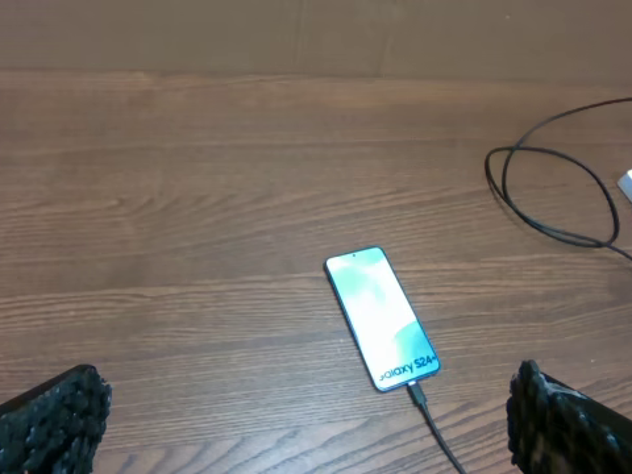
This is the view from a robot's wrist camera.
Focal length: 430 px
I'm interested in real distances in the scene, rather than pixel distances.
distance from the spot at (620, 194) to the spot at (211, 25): 67 centimetres
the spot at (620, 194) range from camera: 66 centimetres
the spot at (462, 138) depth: 68 centimetres
